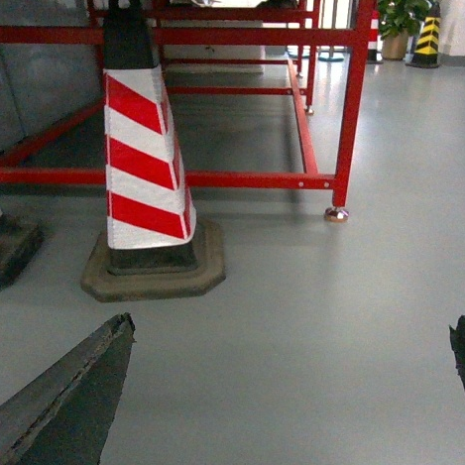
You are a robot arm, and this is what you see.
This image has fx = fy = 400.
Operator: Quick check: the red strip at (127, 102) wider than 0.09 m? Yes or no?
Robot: No.
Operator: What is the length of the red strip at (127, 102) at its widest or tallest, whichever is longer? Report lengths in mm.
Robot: 126 mm.
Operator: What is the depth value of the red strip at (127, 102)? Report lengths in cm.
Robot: 86.1 cm.
